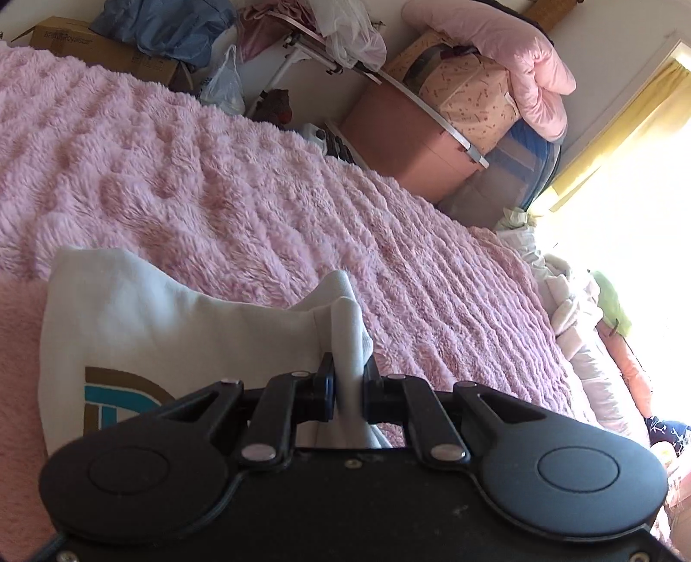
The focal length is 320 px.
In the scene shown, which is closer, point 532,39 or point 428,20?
point 532,39

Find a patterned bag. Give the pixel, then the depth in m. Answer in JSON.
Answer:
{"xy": [470, 95], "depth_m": 0.990}

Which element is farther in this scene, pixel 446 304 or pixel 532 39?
pixel 532 39

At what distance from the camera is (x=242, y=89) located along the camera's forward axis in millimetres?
1078

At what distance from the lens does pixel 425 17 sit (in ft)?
3.376

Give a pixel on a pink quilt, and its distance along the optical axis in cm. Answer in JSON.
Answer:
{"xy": [510, 56], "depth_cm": 81.5}

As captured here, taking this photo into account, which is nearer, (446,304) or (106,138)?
(106,138)

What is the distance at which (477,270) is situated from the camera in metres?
0.866

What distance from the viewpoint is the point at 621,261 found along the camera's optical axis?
44.85 inches

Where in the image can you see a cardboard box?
(99, 52)

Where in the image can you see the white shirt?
(172, 328)

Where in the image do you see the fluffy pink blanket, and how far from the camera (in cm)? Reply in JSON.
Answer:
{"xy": [215, 185], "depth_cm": 37.4}

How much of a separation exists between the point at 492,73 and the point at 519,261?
0.726m

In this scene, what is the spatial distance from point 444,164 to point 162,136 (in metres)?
1.090

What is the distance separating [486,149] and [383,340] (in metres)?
1.203

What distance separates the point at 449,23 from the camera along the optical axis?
94.6cm

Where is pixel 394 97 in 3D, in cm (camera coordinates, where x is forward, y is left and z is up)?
(118.7, -16.9, 77.2)

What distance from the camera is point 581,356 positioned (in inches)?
39.87

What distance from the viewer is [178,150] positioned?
14.40 inches

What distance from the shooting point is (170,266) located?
0.814ft

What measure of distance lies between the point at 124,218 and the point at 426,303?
1.491 ft

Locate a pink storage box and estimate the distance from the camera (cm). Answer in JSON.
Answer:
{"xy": [401, 143], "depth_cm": 119.0}

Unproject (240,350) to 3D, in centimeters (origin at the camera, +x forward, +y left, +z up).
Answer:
(15.8, 6.0, -3.6)
